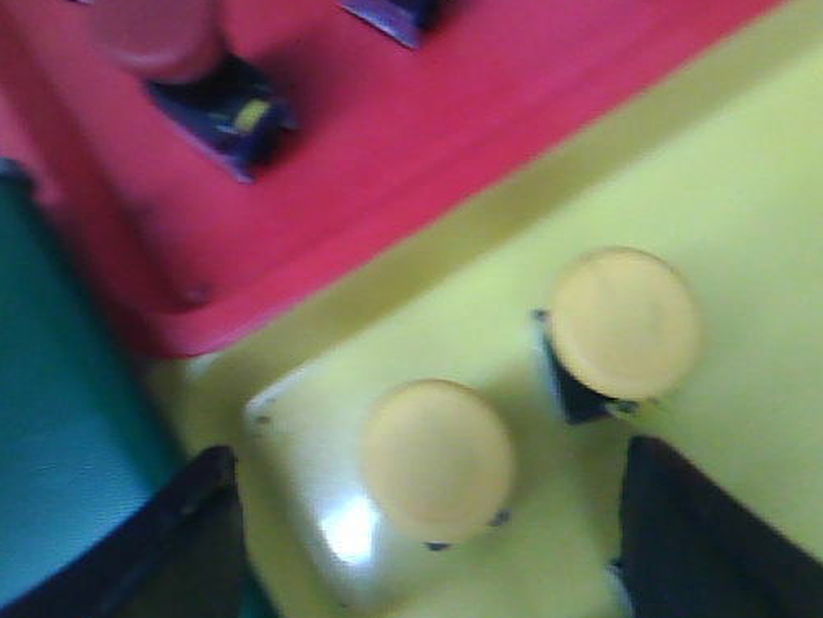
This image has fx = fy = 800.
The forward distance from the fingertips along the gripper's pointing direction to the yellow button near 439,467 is 7 centimeters.
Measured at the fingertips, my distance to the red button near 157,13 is 17 centimeters.
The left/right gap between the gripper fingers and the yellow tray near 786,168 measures 12 centimeters right.
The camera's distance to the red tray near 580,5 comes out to 31 centimeters.
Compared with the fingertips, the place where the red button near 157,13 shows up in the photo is higher.
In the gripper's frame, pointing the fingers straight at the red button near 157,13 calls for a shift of 8 centimeters left and 6 centimeters up.
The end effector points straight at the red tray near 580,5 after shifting 5 centimeters right and 6 centimeters up.
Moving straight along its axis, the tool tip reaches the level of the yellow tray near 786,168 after 19 centimeters.
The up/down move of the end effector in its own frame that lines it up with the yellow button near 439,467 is 4 centimeters down.
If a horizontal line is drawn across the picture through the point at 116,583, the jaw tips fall above it.
